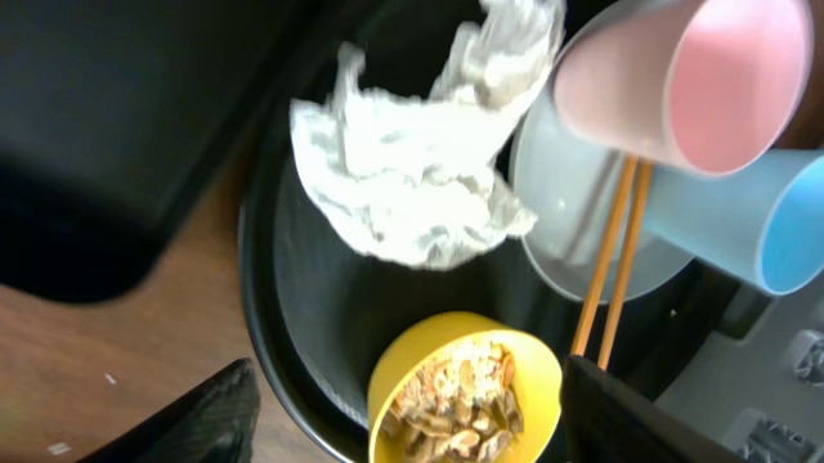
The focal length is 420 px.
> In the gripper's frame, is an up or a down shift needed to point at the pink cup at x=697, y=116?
Up.
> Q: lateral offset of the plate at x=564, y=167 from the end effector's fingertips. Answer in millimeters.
93 millimeters to the right.
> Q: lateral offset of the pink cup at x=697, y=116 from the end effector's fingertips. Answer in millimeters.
133 millimeters to the right.
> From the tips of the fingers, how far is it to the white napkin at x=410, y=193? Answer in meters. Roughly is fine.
Approx. 0.12 meters.
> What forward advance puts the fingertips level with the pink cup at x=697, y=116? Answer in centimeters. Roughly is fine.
Approx. 13 centimeters.
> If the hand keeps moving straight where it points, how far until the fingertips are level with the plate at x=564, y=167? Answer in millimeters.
Approx. 177 millimeters.
